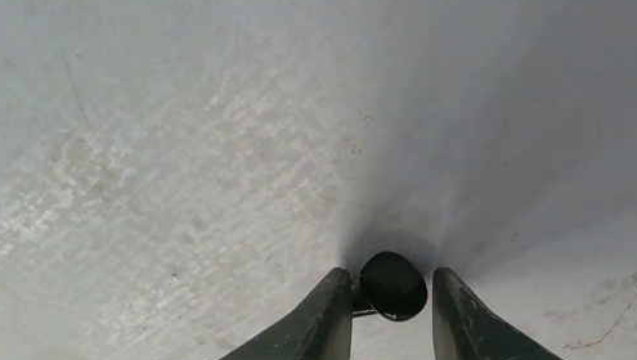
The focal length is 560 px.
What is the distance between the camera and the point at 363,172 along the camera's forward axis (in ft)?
0.434

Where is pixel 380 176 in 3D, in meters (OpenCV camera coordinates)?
(0.015, -0.001, 0.132)

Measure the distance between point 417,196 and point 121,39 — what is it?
7.4 cm

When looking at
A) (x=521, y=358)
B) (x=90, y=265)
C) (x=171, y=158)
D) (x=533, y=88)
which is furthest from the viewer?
(x=90, y=265)

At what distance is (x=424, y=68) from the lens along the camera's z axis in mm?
116

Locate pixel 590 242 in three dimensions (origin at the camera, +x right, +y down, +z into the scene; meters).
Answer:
(0.068, 0.016, 0.131)

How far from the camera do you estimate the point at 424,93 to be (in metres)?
0.119

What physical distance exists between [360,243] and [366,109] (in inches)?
1.50

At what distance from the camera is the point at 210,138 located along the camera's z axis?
0.135m

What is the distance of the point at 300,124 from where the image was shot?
0.128 m

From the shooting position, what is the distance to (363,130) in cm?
12.6

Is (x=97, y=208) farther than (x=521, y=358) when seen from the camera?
Yes

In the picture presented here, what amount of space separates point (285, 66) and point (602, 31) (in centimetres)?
6.5

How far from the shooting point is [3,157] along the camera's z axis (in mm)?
149

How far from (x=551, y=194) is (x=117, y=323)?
0.134 meters

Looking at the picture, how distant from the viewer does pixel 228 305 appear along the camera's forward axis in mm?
165

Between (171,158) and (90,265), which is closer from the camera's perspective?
(171,158)

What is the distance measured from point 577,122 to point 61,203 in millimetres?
131

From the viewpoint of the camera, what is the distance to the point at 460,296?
0.369 feet

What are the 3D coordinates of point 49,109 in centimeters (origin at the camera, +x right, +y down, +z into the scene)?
(-6.2, -1.6, 13.9)

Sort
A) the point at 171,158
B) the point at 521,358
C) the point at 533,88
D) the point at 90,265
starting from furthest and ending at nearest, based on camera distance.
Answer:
the point at 90,265, the point at 171,158, the point at 533,88, the point at 521,358

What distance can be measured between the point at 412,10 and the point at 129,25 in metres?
0.059

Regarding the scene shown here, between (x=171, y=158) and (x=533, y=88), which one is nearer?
(x=533, y=88)
